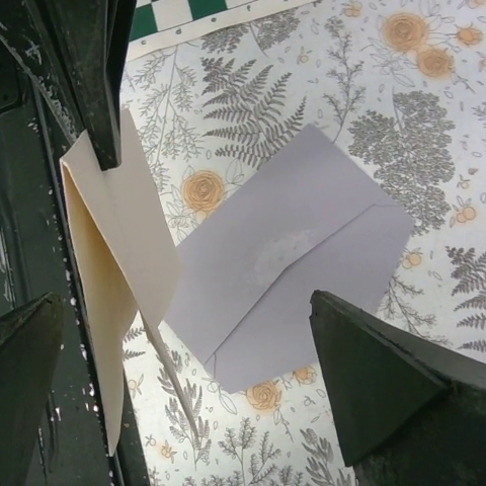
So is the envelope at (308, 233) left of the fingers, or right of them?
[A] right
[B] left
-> A
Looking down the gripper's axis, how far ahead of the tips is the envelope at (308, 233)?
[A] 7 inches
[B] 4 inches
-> A
